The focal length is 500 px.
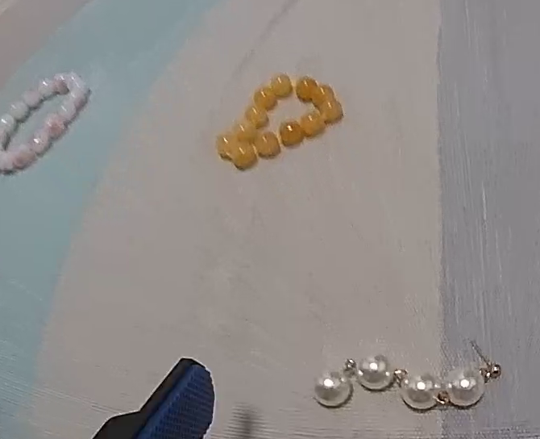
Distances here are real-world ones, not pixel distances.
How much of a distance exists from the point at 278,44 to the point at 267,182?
10.0 centimetres

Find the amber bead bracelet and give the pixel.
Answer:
(280, 119)

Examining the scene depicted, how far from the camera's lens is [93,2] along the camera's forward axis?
37.6 centimetres

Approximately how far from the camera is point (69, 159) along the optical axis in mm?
240

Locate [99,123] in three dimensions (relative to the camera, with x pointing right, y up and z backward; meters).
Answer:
(-0.094, 0.050, -0.253)

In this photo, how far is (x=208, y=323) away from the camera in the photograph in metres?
0.166

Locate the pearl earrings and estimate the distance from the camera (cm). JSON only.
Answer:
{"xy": [405, 386], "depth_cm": 13.6}

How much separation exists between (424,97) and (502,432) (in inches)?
5.65

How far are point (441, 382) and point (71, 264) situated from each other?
152 mm

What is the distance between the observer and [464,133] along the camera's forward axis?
0.187m

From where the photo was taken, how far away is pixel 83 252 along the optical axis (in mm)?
200

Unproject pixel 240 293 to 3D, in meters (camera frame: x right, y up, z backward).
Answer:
(-0.011, -0.025, -0.170)

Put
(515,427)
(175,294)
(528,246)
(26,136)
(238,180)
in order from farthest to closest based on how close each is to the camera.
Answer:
(26,136)
(238,180)
(175,294)
(528,246)
(515,427)

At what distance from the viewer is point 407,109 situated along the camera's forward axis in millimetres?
202

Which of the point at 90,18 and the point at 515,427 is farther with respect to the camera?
the point at 90,18

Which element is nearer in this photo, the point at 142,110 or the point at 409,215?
the point at 409,215

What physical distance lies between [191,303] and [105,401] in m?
0.048

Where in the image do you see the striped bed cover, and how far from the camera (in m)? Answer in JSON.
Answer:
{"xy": [486, 43], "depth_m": 0.222}

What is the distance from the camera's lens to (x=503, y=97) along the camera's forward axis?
7.66 inches

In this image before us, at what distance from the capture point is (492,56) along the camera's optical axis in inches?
8.41
